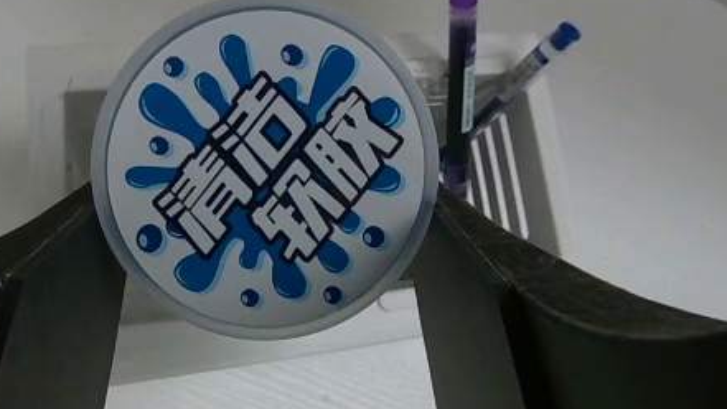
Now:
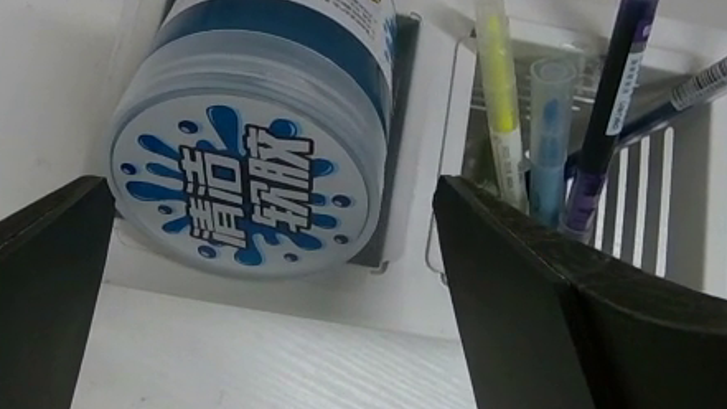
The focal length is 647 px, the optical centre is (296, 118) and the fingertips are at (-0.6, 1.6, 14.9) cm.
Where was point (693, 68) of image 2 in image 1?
[508, 67]
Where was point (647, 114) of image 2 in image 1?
[483, 109]
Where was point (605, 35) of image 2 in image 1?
[443, 56]
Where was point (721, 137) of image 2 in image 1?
[540, 118]
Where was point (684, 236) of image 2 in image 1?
[536, 209]
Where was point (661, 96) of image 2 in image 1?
[490, 92]
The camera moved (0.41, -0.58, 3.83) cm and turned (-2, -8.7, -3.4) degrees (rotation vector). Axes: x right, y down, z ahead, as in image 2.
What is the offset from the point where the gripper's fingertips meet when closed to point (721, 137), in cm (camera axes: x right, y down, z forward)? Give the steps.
Match in image 1: (540, 118)
Lens distortion: small
With the camera's turn undone = (540, 118) rotated by (2, 8.7, 3.4) degrees = (660, 113)
Disparity in x = 660 - 721 = -61 px
Pixels from centre = 660 - 296 = 364 px
Depth = (focal length * move right - pixels from centre * move ahead) / disparity = (647 * 0.41 - 364 * 3.83) / (-61) = (265.27 - 1394.12) / (-61) = -1128.85 / (-61) = 18.5 cm
Right of the camera = (x - centre x) * depth / focal length = (721 - 296) * 18.5 / 647 = 12.2 cm
Down from the camera = (y - centre y) * depth / focal length = (137 - 118) * 18.5 / 647 = 0.5 cm
From the fingertips = (right, down, depth) - fingertips = (12.2, 0.5, 18.5) - (-0.6, 1.6, 14.9) = (12.8, -1.1, 3.6) cm
Between the fingers? no
